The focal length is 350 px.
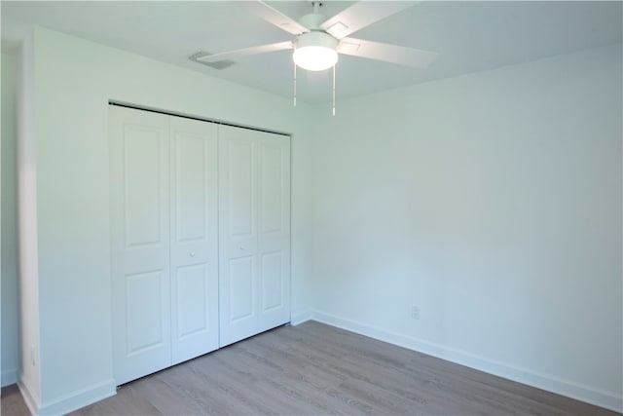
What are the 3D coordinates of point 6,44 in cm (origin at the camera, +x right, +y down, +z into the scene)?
(-207, -111, 238)

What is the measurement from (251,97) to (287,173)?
890mm

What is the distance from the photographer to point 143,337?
271 centimetres

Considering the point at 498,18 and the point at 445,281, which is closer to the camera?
the point at 498,18

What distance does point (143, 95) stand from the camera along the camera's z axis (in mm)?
2619

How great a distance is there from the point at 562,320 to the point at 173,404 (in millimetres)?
2815

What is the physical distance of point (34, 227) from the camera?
220 cm

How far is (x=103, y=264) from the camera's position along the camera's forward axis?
243cm

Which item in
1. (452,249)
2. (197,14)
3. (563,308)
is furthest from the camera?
(452,249)

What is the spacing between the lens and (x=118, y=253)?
8.37 ft

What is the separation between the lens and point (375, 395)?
254 centimetres

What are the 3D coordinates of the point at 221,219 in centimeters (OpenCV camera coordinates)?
(-83, 11, 322)

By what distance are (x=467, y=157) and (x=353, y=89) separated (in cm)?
123

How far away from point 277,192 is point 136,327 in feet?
5.94

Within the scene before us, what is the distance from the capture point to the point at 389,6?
133 centimetres

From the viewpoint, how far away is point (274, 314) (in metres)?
3.75

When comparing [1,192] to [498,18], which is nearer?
[498,18]

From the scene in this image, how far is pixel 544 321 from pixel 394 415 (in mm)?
1341

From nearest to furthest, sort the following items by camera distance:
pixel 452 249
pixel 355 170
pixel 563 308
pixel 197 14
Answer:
pixel 197 14 → pixel 563 308 → pixel 452 249 → pixel 355 170

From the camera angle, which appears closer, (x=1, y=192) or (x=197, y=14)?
(x=197, y=14)

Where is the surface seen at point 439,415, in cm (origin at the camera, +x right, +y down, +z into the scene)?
(84, 136, 230)

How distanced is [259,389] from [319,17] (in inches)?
97.3

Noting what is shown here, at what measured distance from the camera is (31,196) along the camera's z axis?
2.22 metres
